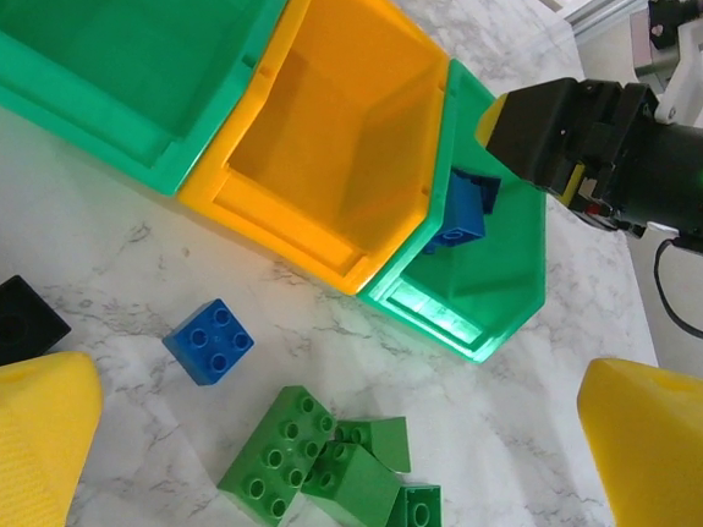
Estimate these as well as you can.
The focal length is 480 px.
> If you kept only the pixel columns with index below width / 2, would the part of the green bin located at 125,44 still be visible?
Yes.
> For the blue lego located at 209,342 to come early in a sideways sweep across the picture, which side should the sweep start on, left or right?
Left.
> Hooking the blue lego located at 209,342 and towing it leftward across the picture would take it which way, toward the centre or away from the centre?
Away from the centre.
